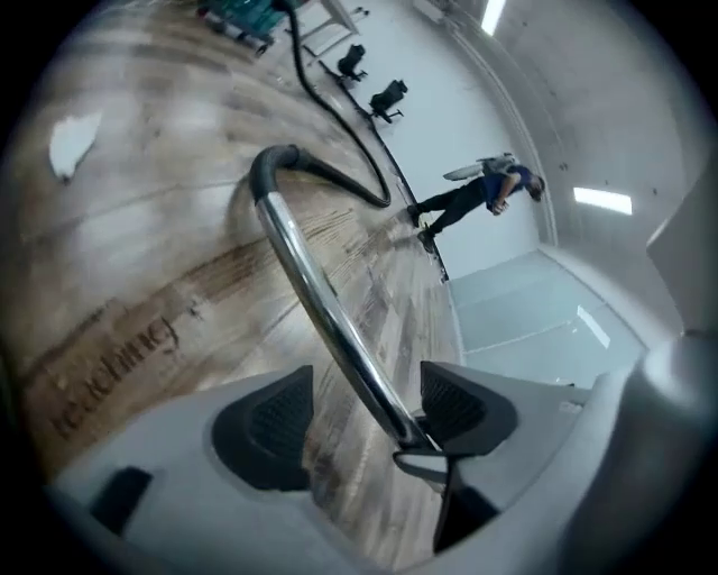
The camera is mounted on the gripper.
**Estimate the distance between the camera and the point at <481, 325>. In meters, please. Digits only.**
2.41

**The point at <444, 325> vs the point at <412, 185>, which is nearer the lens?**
point at <444, 325>

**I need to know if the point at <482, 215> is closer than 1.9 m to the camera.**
no

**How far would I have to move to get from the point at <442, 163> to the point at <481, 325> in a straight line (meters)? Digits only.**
3.17

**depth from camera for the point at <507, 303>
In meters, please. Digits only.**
2.40

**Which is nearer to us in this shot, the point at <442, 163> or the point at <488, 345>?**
point at <488, 345>

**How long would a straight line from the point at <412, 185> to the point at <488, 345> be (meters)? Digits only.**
3.28

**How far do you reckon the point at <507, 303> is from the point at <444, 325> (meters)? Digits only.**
2.01

